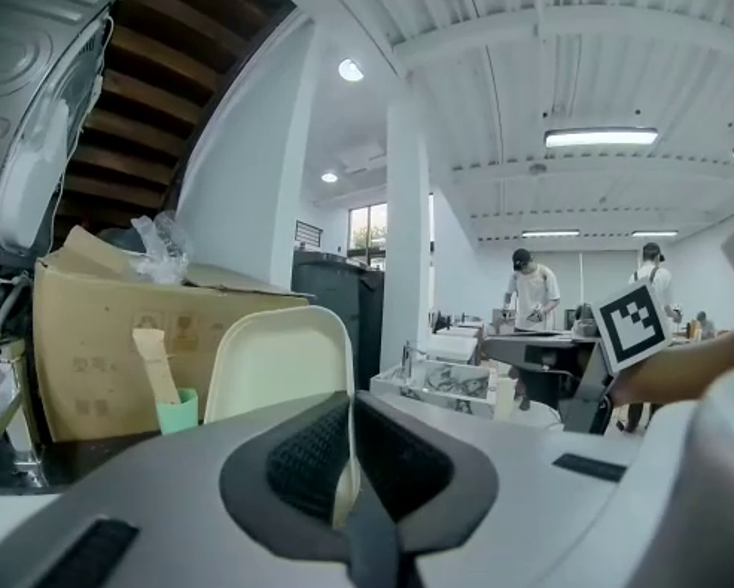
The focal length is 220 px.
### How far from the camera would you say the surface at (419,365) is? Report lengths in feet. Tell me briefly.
It's about 3.9 ft away.

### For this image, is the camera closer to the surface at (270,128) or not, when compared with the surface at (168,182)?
Yep.

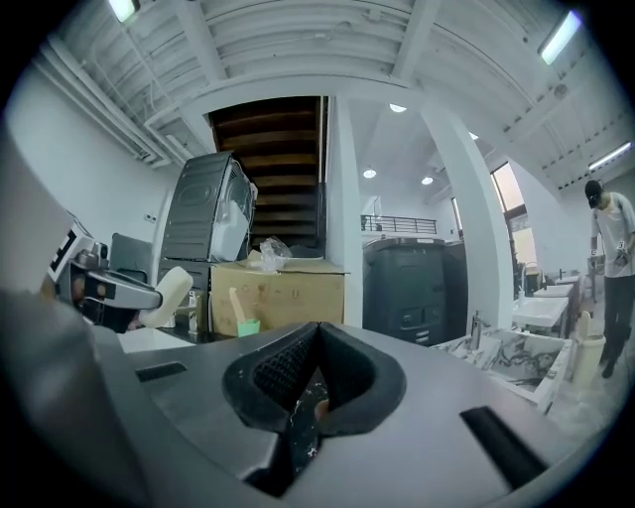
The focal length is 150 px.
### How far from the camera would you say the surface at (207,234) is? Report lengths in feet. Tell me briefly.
It's about 2.7 ft away.

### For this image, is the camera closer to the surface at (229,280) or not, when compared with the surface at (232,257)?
Yep.

